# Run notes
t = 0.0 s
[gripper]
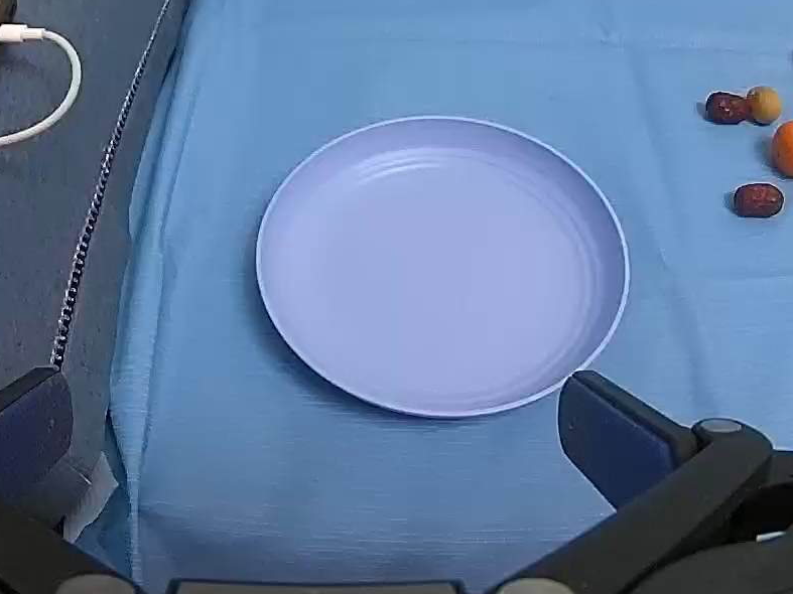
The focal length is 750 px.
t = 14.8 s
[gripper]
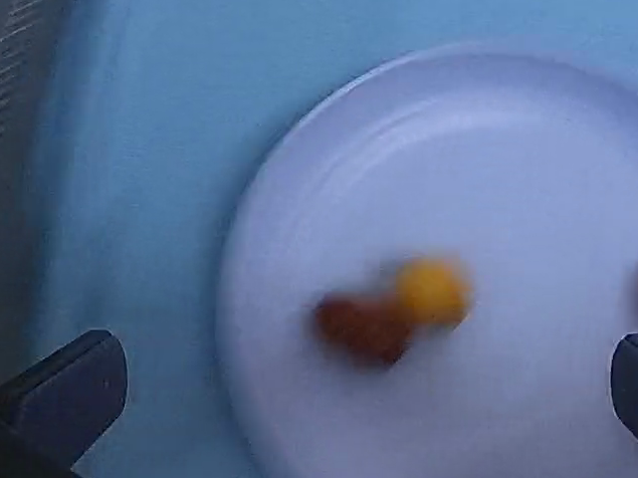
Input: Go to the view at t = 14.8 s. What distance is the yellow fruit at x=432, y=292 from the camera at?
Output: 9.6 in
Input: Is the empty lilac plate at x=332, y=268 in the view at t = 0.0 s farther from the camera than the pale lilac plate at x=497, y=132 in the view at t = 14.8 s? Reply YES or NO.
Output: YES
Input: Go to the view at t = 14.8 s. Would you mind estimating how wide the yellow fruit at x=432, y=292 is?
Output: 1.1 in
